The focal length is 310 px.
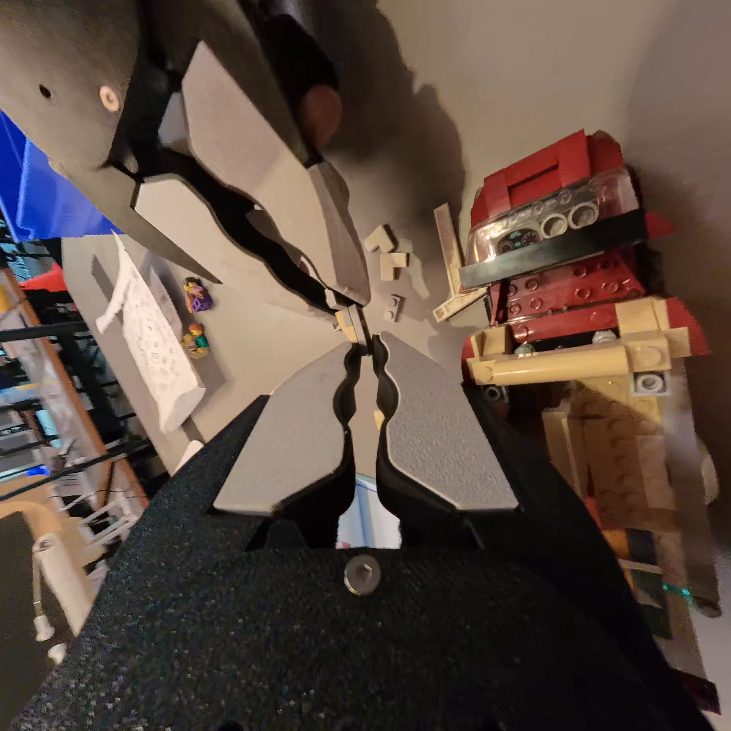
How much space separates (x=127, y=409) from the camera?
330.7 centimetres

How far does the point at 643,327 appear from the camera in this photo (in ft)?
0.285

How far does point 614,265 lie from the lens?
10.7 centimetres

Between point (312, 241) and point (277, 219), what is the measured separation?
0.047ft

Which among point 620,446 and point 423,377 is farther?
point 620,446

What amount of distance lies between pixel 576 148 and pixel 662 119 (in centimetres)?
4.5

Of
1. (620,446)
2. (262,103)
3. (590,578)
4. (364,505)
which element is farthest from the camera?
(364,505)

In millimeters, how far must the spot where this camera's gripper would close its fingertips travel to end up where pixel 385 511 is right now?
154

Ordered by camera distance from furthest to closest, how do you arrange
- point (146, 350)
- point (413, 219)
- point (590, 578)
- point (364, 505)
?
1. point (146, 350)
2. point (364, 505)
3. point (413, 219)
4. point (590, 578)

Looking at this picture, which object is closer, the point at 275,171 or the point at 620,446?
the point at 275,171

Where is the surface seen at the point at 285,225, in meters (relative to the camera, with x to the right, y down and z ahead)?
(-0.029, -0.051, 0.112)

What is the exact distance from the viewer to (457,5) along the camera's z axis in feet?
0.451

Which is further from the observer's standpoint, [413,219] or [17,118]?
[413,219]

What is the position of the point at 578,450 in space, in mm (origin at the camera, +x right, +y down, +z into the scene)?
(75, 30, 107)

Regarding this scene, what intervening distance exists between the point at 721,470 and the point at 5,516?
0.632m

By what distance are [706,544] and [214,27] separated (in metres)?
0.232

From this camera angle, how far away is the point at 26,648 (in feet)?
1.053

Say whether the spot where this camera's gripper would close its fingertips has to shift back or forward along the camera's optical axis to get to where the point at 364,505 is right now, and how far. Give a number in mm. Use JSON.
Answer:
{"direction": "forward", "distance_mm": 104}

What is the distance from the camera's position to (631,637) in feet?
0.151

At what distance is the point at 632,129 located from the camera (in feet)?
0.381

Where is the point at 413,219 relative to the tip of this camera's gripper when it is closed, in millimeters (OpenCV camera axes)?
(28, -73, 29)

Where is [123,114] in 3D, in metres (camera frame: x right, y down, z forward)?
(-0.077, -0.080, 0.098)

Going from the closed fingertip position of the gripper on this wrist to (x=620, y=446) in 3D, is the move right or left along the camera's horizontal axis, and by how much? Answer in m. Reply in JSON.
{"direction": "right", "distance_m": 0.103}

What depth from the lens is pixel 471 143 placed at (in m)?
0.148

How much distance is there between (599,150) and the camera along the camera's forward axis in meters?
0.098

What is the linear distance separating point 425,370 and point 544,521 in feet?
0.180

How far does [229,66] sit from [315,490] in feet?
0.385
